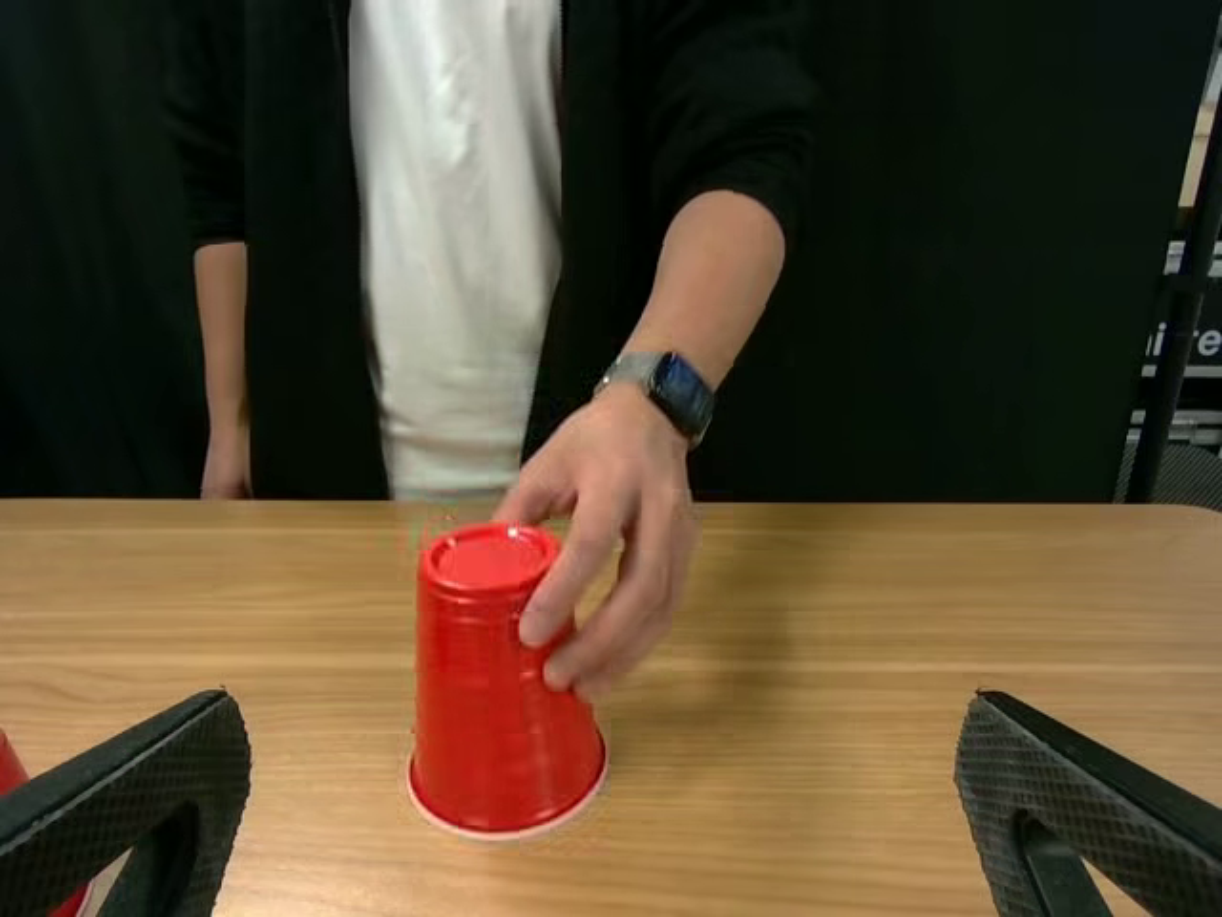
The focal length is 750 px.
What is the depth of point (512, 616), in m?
0.292
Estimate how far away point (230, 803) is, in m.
0.092
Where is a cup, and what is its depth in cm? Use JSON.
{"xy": [510, 753], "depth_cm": 31.1}
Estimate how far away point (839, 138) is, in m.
0.764
